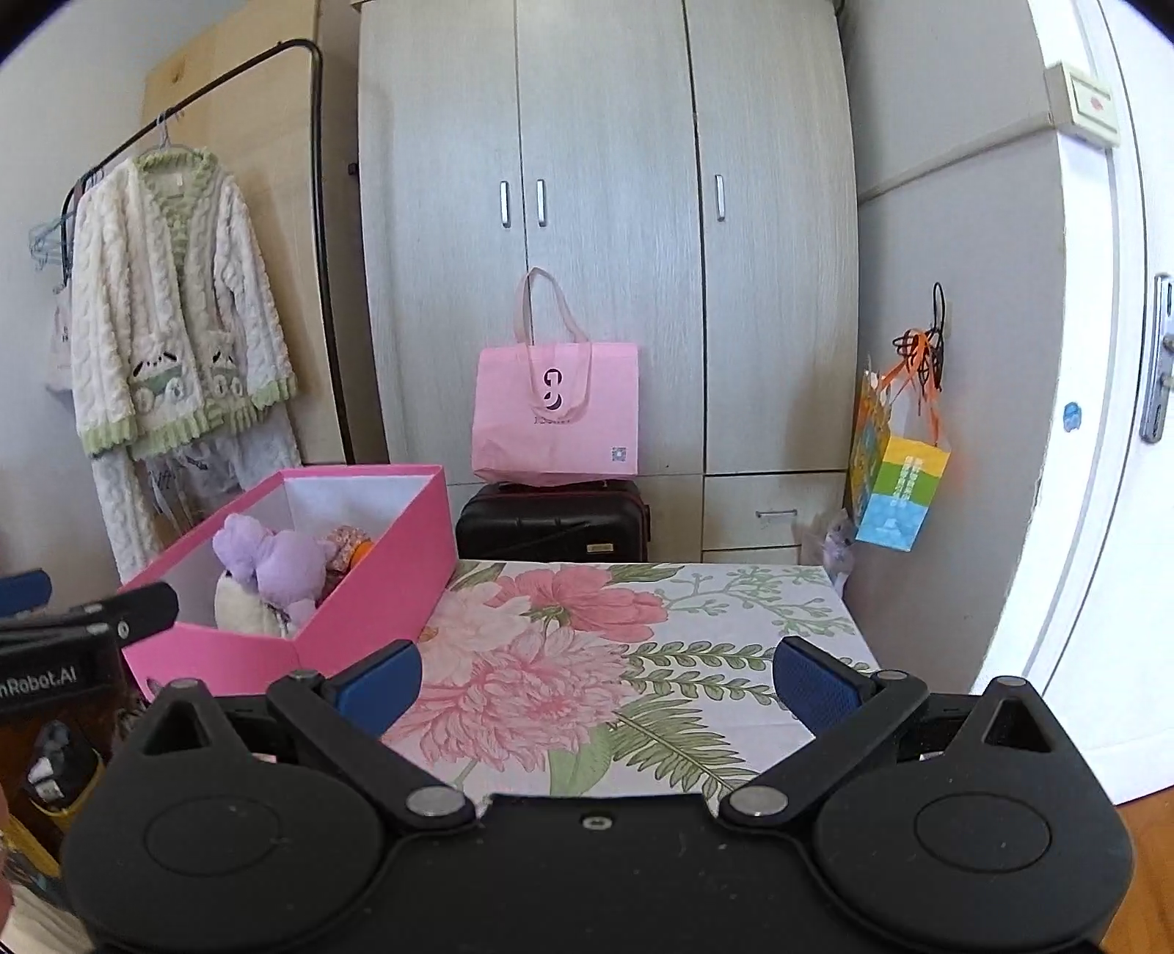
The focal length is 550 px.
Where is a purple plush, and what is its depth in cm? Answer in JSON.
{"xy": [283, 564], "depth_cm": 38.2}
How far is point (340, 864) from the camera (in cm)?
4.2
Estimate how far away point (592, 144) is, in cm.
89.5
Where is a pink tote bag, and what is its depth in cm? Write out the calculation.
Position in the image: (556, 415)
Endpoints: (477, 376), (637, 379)
Size in the image = √((637 − 477)² + (379 − 376)²) = 160 px
Real size ≈ 30.9 cm
Depth = focal length × real size ÷ size in the image = 550 × 30.9 ÷ 160 = 106.2 cm
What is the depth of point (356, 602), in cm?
33.4
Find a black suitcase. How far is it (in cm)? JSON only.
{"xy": [601, 521], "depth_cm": 98.9}
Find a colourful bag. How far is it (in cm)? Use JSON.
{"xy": [899, 445], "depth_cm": 70.4}
